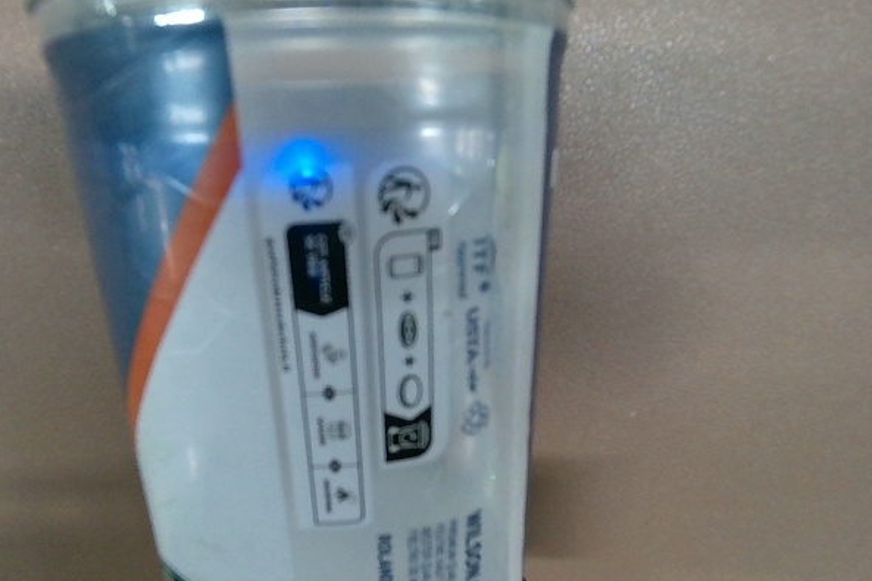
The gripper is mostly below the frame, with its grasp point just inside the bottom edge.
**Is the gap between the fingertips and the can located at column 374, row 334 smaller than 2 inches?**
no

